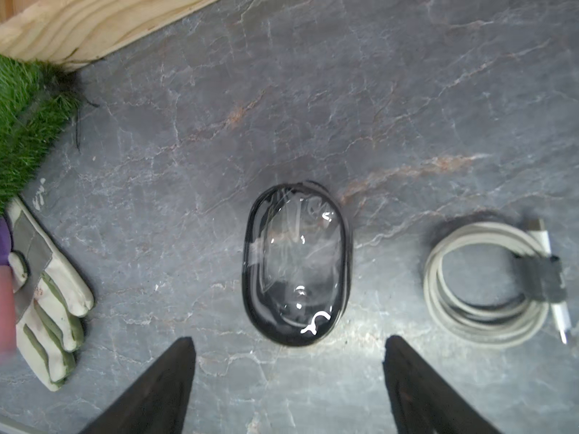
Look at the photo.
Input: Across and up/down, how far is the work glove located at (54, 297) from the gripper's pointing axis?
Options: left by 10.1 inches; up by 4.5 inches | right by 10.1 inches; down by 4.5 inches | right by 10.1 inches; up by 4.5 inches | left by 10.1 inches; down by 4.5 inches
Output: left by 10.1 inches; down by 4.5 inches
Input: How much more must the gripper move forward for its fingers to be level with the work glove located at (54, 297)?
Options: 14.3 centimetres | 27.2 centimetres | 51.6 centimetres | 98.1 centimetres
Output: 14.3 centimetres
